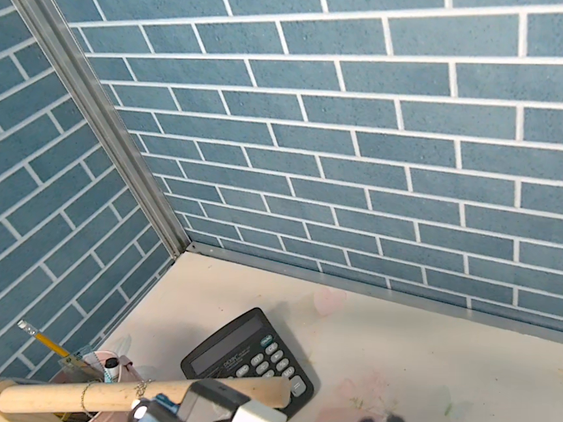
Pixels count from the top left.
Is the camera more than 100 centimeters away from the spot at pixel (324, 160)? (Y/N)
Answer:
N
